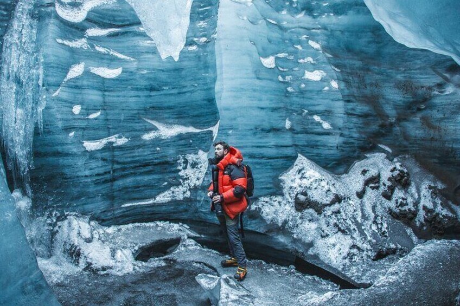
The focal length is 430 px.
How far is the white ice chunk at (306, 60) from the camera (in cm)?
584.4
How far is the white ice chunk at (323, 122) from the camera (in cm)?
569.5
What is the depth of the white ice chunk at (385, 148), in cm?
566.4
